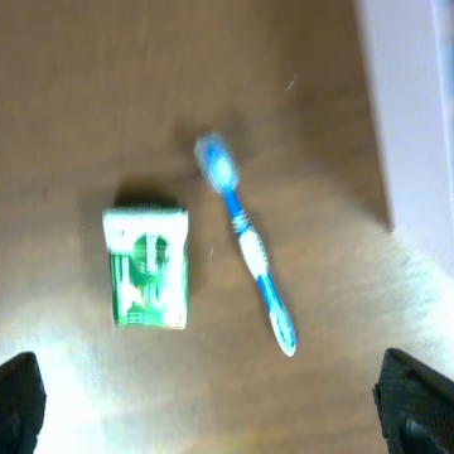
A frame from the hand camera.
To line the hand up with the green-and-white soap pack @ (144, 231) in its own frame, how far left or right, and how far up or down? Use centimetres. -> left 4.6cm / down 5.0cm
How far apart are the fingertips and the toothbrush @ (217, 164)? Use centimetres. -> 18.9cm
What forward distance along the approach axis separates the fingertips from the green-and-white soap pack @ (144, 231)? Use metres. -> 0.173m
